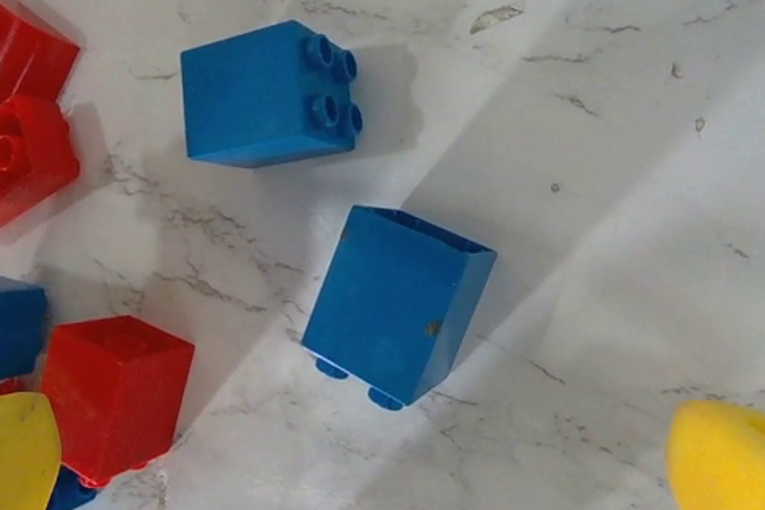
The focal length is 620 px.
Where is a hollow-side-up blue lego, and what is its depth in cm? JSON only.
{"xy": [406, 280], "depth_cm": 14.5}
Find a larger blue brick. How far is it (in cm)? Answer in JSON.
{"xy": [10, 304], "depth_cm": 21.8}
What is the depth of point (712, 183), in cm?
14.7
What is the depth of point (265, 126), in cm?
16.3
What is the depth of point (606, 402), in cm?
15.4
